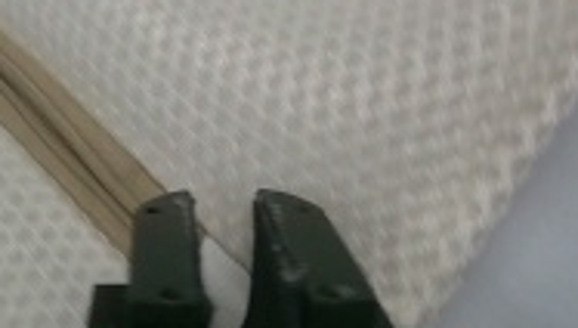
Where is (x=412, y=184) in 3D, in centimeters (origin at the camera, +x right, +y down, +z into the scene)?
(1.7, 0.3, 10.1)

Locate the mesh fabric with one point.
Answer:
[304, 10]

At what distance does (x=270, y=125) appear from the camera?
105mm

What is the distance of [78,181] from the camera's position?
0.11 metres

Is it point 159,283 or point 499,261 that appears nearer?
point 159,283

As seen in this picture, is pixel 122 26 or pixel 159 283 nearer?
pixel 159 283

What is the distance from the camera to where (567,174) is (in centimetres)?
11.7

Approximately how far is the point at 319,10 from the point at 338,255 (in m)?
0.05

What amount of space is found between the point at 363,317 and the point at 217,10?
6.9 centimetres

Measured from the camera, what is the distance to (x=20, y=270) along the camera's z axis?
100 mm

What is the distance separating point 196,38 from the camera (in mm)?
117

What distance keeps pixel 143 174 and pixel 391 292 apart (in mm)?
44

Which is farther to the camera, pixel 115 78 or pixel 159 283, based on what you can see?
pixel 115 78

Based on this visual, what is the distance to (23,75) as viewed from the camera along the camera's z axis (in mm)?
129

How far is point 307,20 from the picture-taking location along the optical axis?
0.12 meters

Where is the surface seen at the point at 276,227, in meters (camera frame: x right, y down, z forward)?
(-0.002, 0.008, 0.088)

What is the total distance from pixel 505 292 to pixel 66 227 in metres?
0.07

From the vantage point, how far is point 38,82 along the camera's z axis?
0.419 ft
